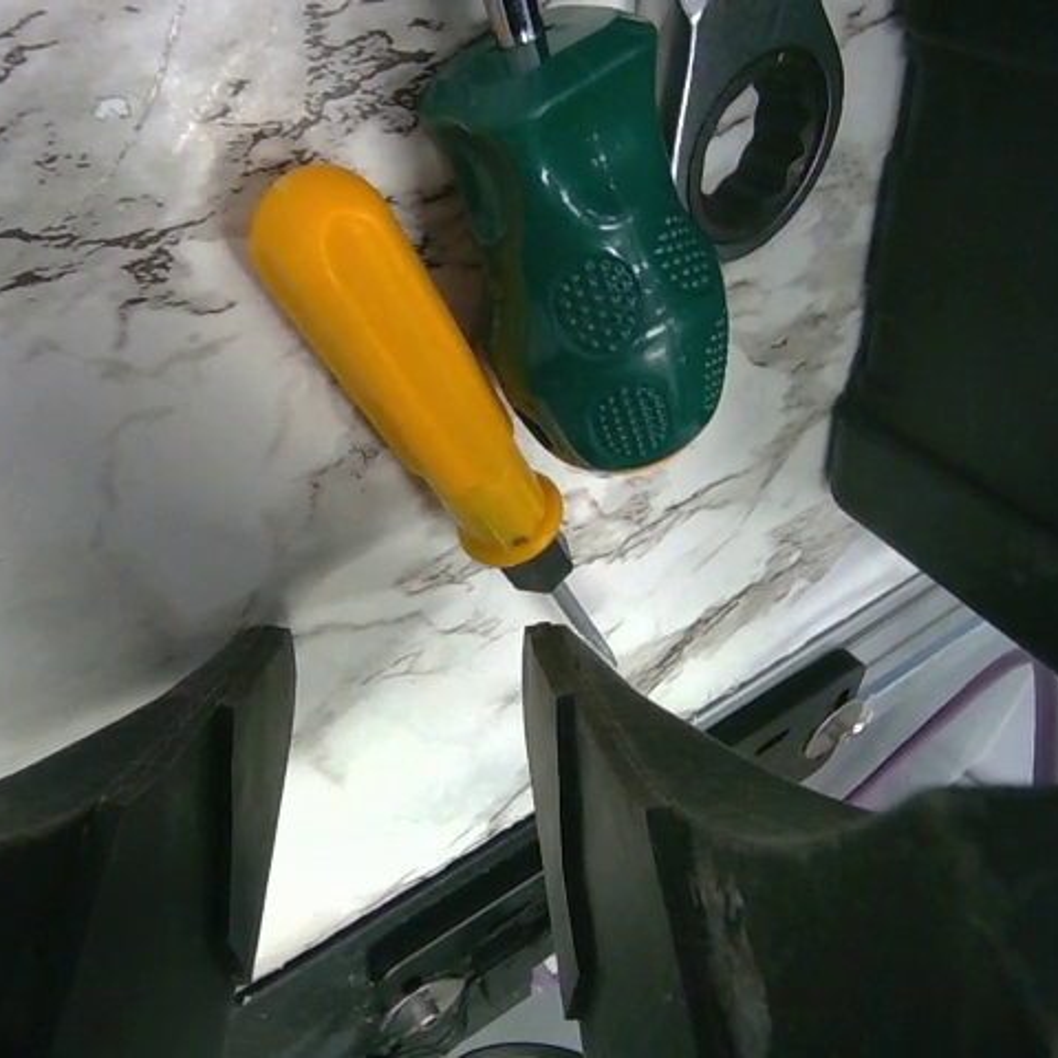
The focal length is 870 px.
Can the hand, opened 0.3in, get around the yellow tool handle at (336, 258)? no
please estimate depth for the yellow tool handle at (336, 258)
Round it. 10cm
